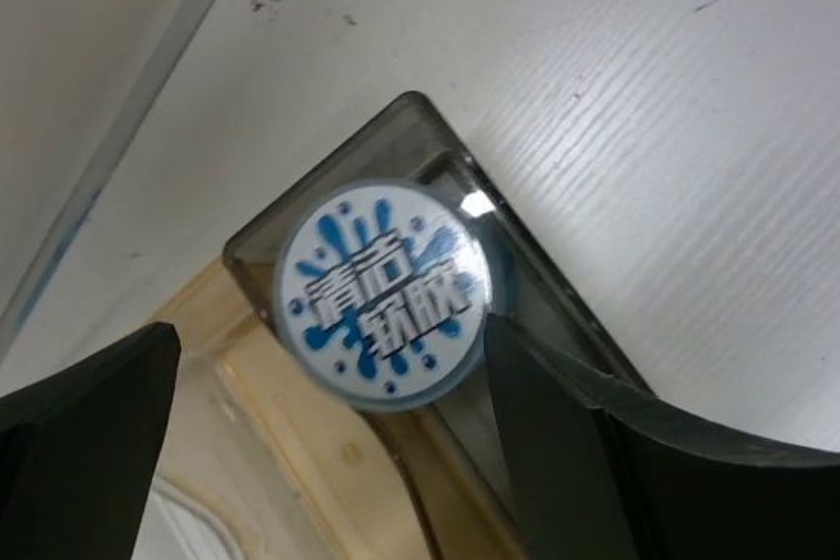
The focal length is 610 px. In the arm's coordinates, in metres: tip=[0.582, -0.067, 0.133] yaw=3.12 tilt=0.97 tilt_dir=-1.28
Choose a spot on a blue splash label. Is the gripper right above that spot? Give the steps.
Blue splash label: at (384, 281)
Going straight down, the gripper lands at: (360, 326)
Error right in the picture ≈ 0.007 m
Error up in the picture ≈ 0.012 m
Picture right, in the arm's axes = (cos(yaw), sin(yaw)) = (cos(3.12), sin(3.12)) = (-1.000, 0.022)
Picture up, in the arm's axes = (-sin(yaw), cos(yaw)) = (-0.022, -1.000)
Move = error right · picture right + error up · picture up = 0.007 · (-1.000, 0.022) + 0.012 · (-0.022, -1.000) = (-0.007, -0.012) m
Goal = tip + move = (0.582, -0.067) + (-0.007, -0.012) = (0.575, -0.079) m
Length of the move = √((-0.007)² + (-0.012)²) = 0.014 m
Lined up (within 0.02 m)? 0.014 < 0.02, so yes
